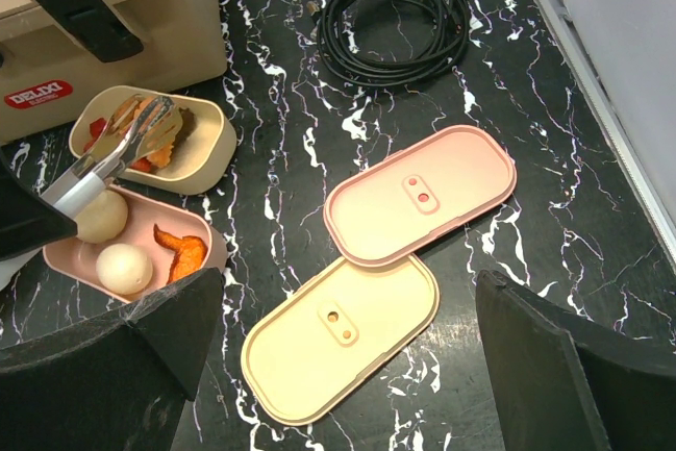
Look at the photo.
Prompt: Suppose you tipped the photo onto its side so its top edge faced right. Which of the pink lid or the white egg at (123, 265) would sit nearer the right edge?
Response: the pink lid

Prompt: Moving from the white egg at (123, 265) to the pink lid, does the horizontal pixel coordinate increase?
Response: yes

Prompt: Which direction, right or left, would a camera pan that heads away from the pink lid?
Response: left

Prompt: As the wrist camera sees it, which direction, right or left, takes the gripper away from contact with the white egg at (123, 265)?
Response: right

